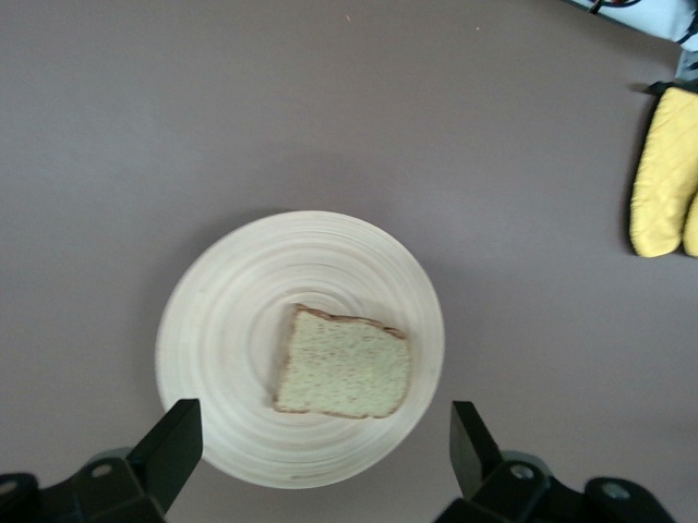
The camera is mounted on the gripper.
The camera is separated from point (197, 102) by 42.2 cm.
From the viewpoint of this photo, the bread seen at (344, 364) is 46.9 cm away.
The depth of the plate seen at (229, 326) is 44.6 cm.
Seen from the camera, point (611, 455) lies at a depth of 63.6 cm.
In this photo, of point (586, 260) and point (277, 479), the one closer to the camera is point (277, 479).
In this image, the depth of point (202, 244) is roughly 44.5 cm.
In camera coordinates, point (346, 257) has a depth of 45.9 cm.
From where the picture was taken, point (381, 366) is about 47.4 cm away.
